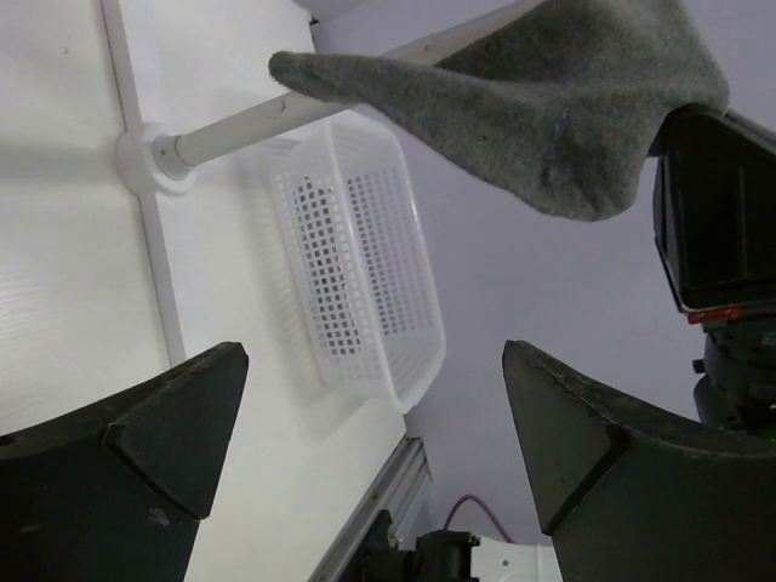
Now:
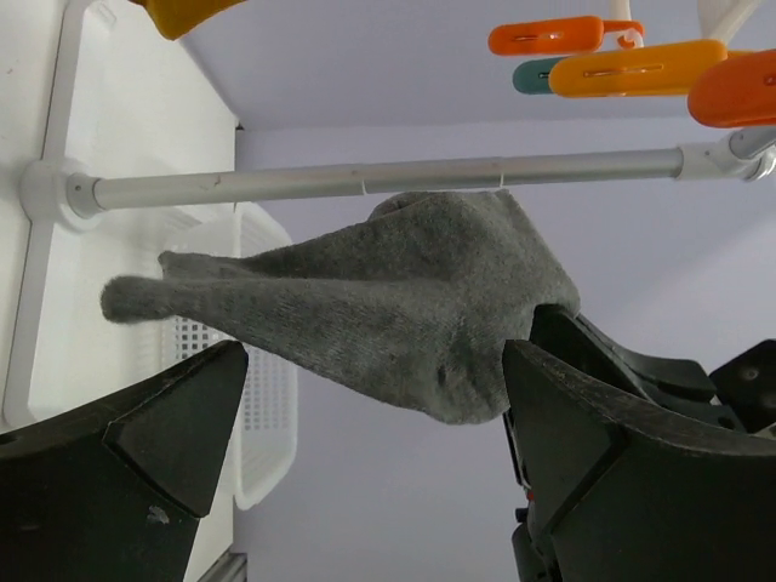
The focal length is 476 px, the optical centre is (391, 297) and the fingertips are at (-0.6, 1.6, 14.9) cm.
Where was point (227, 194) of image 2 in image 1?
[299, 116]
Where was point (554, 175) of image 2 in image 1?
out of view
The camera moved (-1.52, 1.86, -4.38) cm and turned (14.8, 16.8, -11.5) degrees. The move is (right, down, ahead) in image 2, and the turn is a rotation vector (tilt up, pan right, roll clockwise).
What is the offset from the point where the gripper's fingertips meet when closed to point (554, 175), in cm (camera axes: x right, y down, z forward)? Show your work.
Match in image 1: out of view, so can't triangulate
Depth by eye ~ 33.9 cm
Right of the camera = (x - centre x) * depth / focal length = (554 - 391) * 33.9 / 476 = 11.6 cm
Down from the camera = (y - centre y) * depth / focal length = (175 - 297) * 33.9 / 476 = -8.7 cm
From the fingertips = (right, down, depth) - fingertips = (11.6, -8.7, 33.9) - (-0.6, 1.6, 14.9) = (12.2, -10.3, 19.0) cm
Would closing now pinch that exact spot? no
